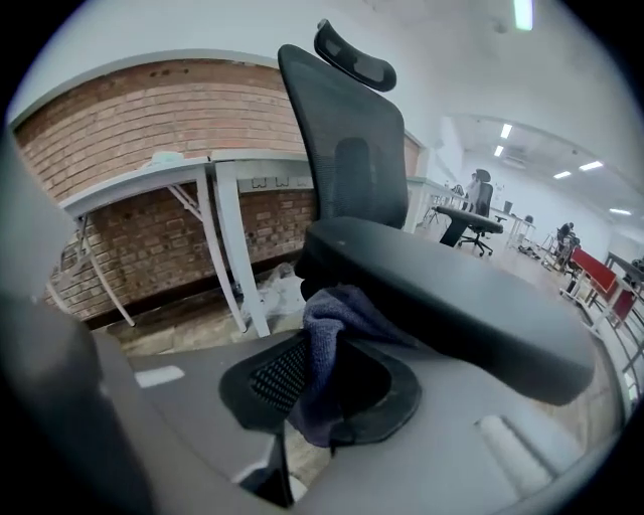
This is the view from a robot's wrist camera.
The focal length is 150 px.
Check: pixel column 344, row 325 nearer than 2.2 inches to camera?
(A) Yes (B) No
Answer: B
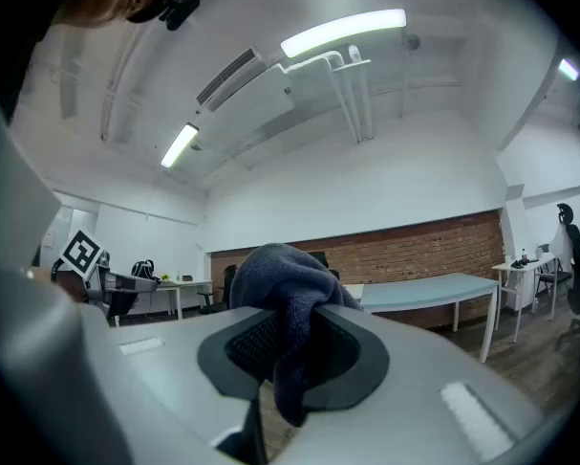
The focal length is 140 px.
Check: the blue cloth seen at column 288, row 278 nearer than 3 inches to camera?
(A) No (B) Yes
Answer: A
